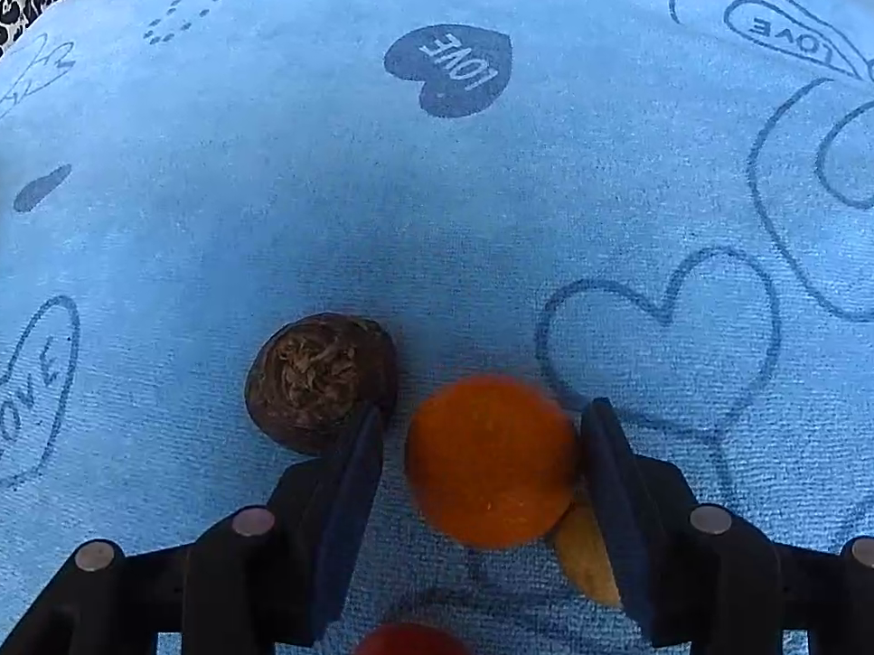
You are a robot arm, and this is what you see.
To move the dark fruit seen at (327, 363) onto the spot where the orange seen at (487, 444) is, which way and how far in camera left/right, up/down and forward/back? Answer in cm. Use signs: + is left and up and forward.
(-3.9, -1.2, -2.3)
Does the orange seen at (487, 444) come in narrower than 1.5 cm? Reply YES or NO.
NO.
